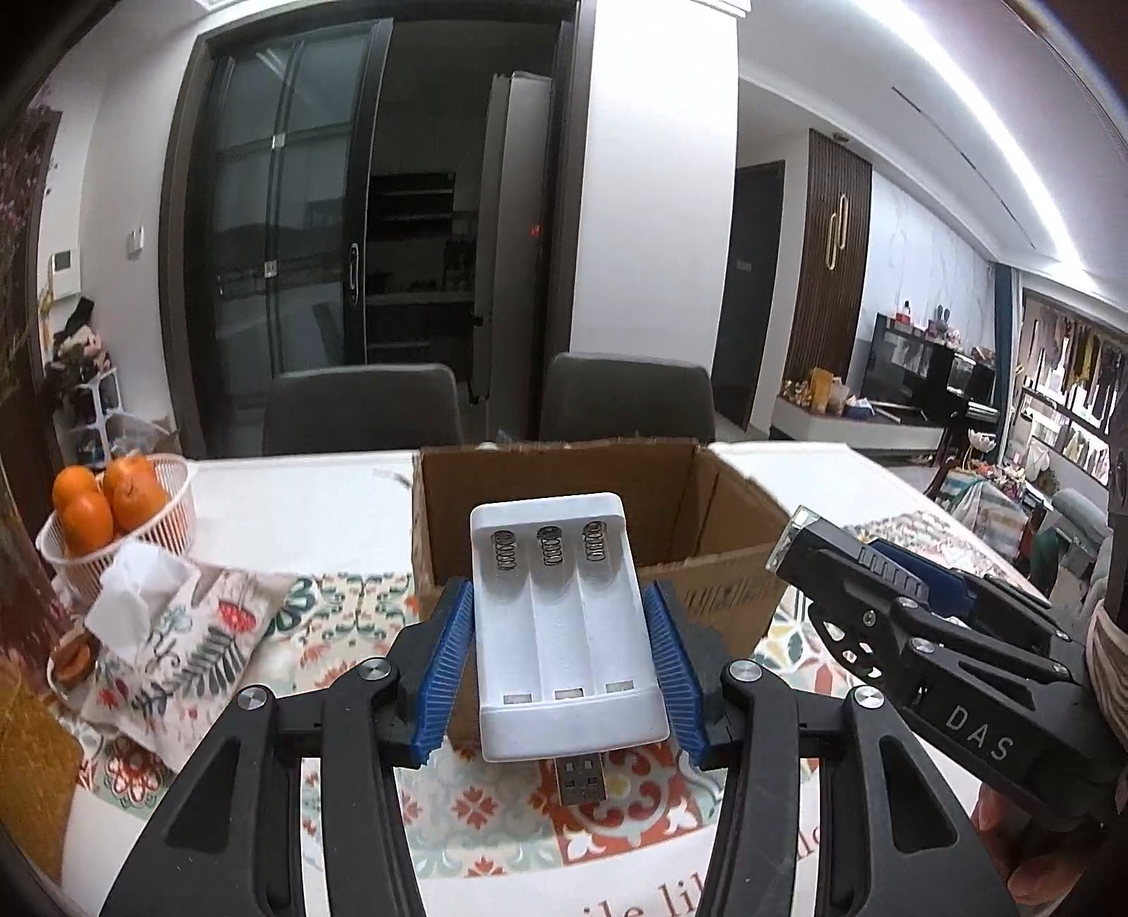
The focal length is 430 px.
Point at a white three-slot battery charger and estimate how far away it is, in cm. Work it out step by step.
Pixel: (565, 664)
Opposite edges: (475, 635), (644, 618)
Size in pixels = √((644 - 475)² + (635 - 618)²) = 170 px
Real size ≈ 4.6 cm
Depth = focal length × real size / size in pixels = 430 × 4.6 / 170 = 11.6 cm
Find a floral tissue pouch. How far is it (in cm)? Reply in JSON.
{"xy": [209, 664], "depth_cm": 21.6}
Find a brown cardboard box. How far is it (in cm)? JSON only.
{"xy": [703, 530], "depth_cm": 35.6}
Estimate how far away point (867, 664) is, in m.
0.11
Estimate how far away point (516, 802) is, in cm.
21.6
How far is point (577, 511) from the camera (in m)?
0.13
